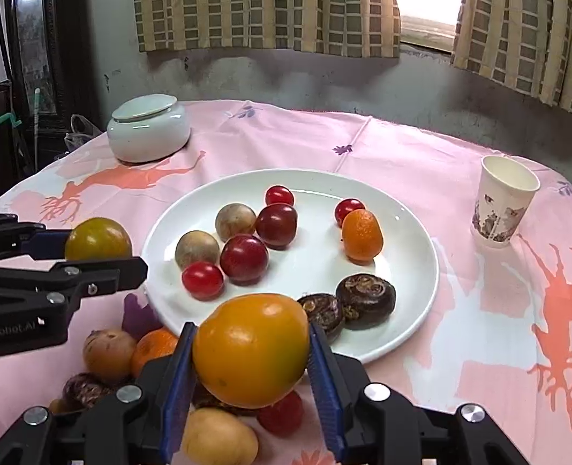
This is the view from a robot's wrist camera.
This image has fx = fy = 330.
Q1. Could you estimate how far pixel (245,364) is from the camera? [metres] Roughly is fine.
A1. ~0.09 metres.

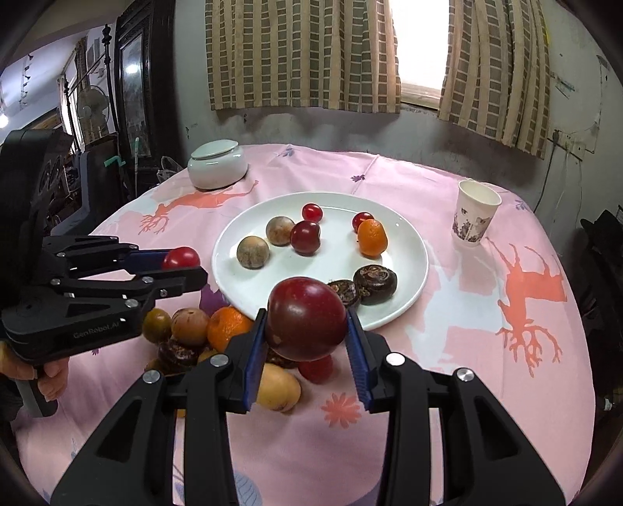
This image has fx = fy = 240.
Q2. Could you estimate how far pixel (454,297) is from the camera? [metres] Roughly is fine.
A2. ~0.24 metres.

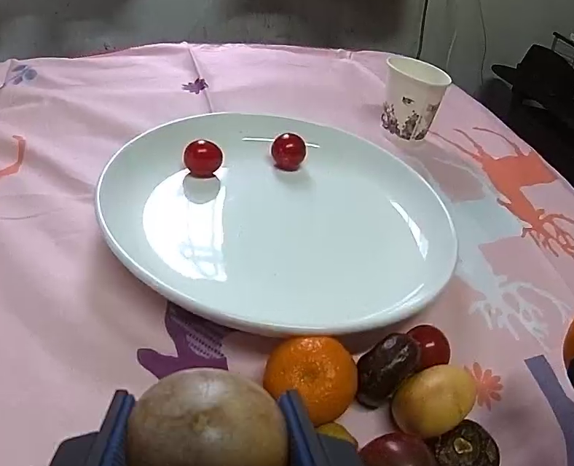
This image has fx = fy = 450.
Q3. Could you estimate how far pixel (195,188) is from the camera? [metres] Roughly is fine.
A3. ~0.35 metres.

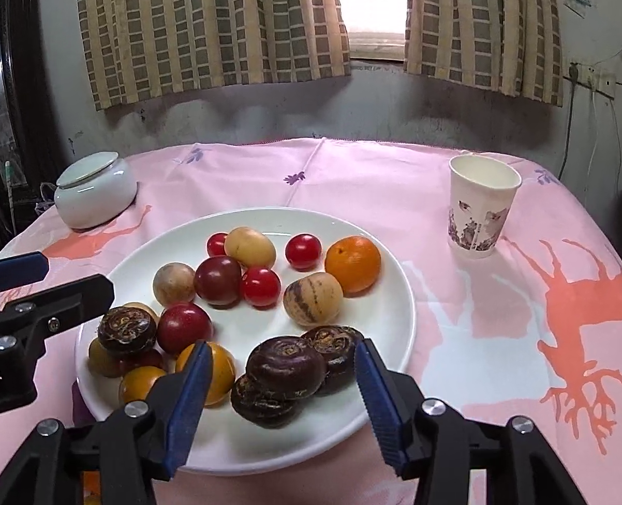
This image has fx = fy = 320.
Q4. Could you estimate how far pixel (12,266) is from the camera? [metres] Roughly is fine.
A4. ~0.12 metres.

